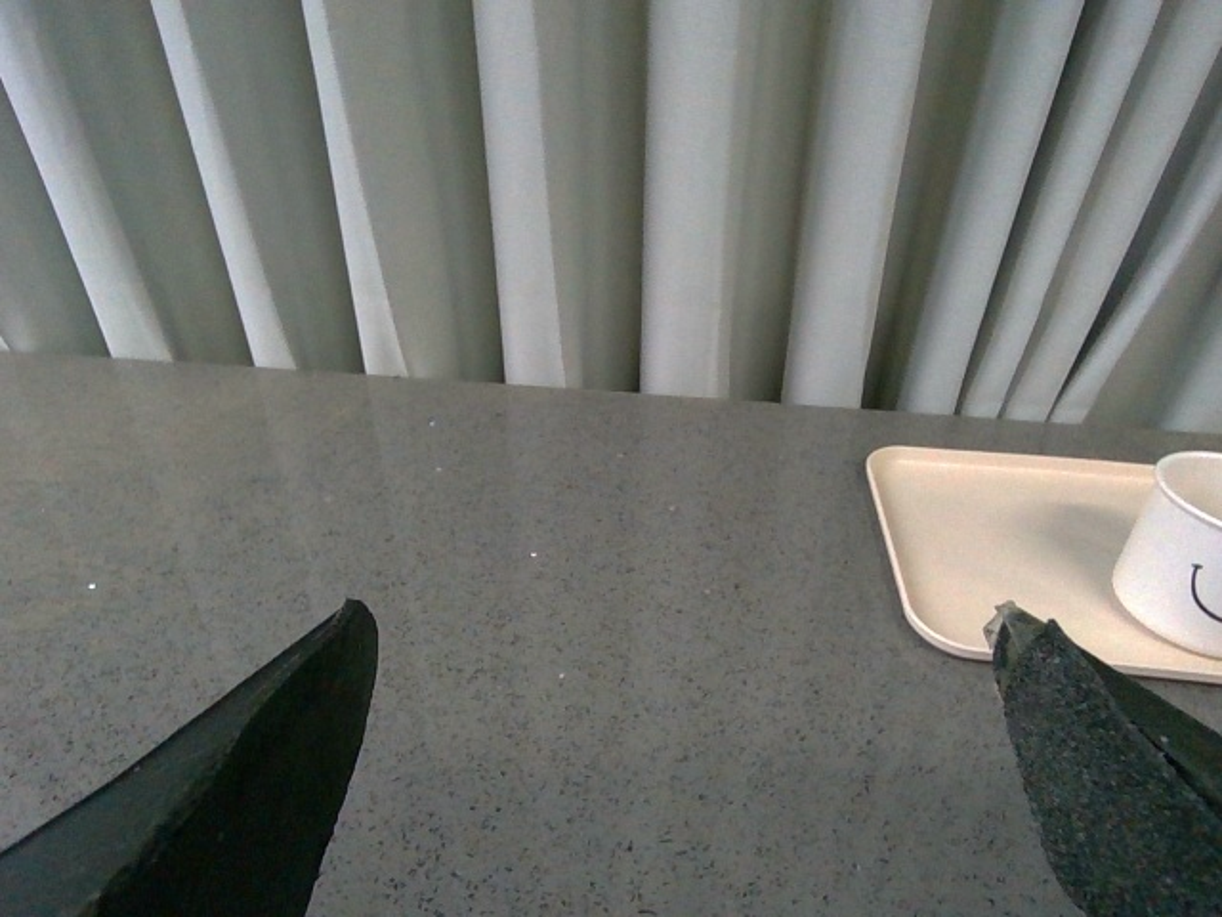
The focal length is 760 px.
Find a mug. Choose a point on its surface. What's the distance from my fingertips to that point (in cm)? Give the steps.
Where the fingertips would meet: pixel (676, 630), depth ~ 10.2 cm
Mug: pixel (1169, 568), depth ~ 40.7 cm
Ahead = object depth - fingertip depth = 40.7 - 10.2 = 30.5 cm
Right of the fingertips ~ 29.3 cm
Down from the fingertips ~ 3.2 cm
Total distance = sqrt(ahead**2 + right**2 + down**2) = sqrt(30.5**2 + 29.3**2 + 3.2**2) = 42.4 cm
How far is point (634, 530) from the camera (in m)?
0.53
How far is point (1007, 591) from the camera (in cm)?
47.1
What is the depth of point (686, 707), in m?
0.39
